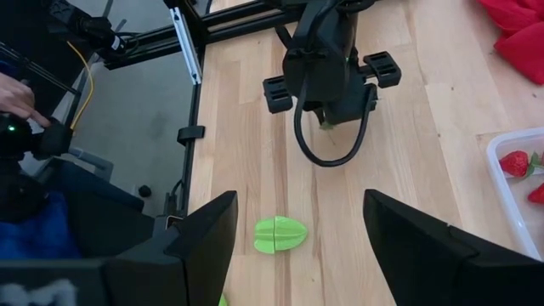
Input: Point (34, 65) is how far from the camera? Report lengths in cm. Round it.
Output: 184 cm
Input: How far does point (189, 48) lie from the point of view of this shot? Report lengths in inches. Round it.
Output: 23 in
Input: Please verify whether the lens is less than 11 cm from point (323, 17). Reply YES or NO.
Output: NO
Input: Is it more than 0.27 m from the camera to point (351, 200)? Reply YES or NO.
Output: YES
